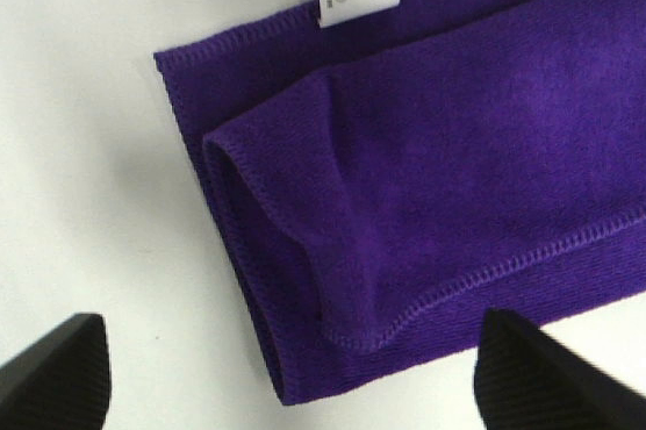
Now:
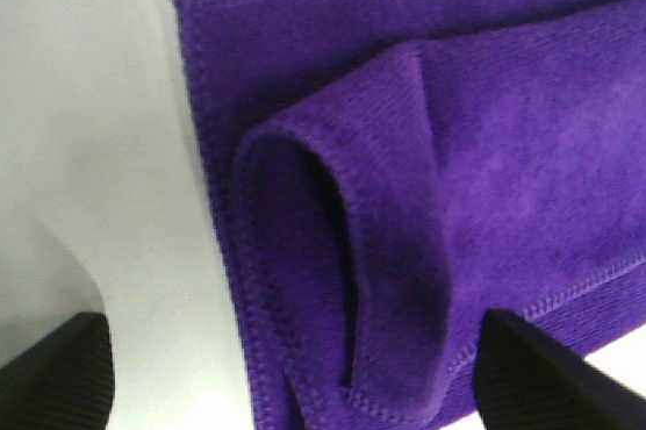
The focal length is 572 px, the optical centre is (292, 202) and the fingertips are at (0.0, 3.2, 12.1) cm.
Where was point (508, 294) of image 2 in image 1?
[463, 255]
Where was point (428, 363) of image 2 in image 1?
[353, 296]
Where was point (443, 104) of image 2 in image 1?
[347, 108]
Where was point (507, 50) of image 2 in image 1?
[394, 62]
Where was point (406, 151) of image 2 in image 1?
[294, 144]
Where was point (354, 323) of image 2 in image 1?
[313, 272]
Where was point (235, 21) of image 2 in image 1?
[200, 73]
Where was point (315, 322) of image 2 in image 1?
[291, 272]
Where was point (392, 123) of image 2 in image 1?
[285, 125]
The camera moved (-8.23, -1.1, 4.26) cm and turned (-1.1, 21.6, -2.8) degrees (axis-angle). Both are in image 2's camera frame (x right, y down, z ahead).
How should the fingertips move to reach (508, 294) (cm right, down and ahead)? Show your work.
Match in image 1: (463, 255)
Lens distortion: small
With the camera's turn undone = (463, 255) rotated by (1.1, -21.6, 2.8) degrees = (240, 245)
Shift in x = 240 - 508 = -268 px
Pixels from centre = 240 - 292 = -52 px
Depth = (focal length * move right - pixels from centre * move ahead) / shift = (572 * (-8.23) - (-52) * 4.26) / (-268) = (-4707.56 - (-221.52)) / (-268) = -4486.04 / (-268) = 16.7 cm
Right of the camera = (x - centre x) * depth / focal length = (508 - 292) * 16.7 / 572 = 6.3 cm
Down from the camera = (y - centre y) * depth / focal length = (294 - 202) * 16.7 / 572 = 2.7 cm
From the fingertips = (right, down, depth) - fingertips = (6.3, 2.7, 16.7) - (0.0, 3.2, 12.1) = (6.3, -0.5, 4.6) cm
Would closing now pinch that exact spot? no
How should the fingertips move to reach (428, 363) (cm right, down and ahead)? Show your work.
Match in image 1: (353, 296)
Lens distortion: small
With the camera's turn undone = (353, 296) rotated by (1.1, -21.6, 2.8) degrees = (129, 285)
Shift in x = 129 - 428 = -299 px
Pixels from centre = 129 - 292 = -163 px
Depth = (focal length * move right - pixels from centre * move ahead) / shift = (572 * (-8.23) - (-163) * 4.26) / (-299) = (-4707.56 - (-694.38)) / (-299) = -4013.18 / (-299) = 13.4 cm
Right of the camera = (x - centre x) * depth / focal length = (428 - 292) * 13.4 / 572 = 3.2 cm
Down from the camera = (y - centre y) * depth / focal length = (363 - 202) * 13.4 / 572 = 3.8 cm
From the fingertips = (right, down, depth) - fingertips = (3.2, 3.8, 13.4) - (0.0, 3.2, 12.1) = (3.2, 0.6, 1.3) cm
Would closing now pinch that exact spot? maybe
